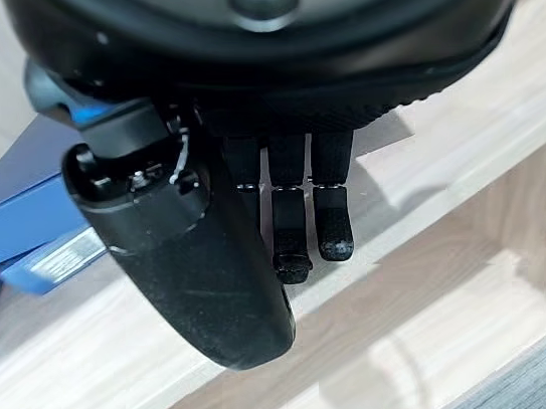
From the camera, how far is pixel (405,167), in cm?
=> The depth of pixel (405,167) is 16.7 centimeters.
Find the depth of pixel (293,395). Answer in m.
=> From where the picture was taken, pixel (293,395) is about 0.399 meters away.
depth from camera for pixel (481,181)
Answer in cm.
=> Pixel (481,181) appears at a camera distance of 15.3 centimeters.
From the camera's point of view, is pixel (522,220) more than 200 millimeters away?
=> Yes.
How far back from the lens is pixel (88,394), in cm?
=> In this image, the depth of pixel (88,394) is roughly 15.3 centimeters.
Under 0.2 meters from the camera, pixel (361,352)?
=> No.
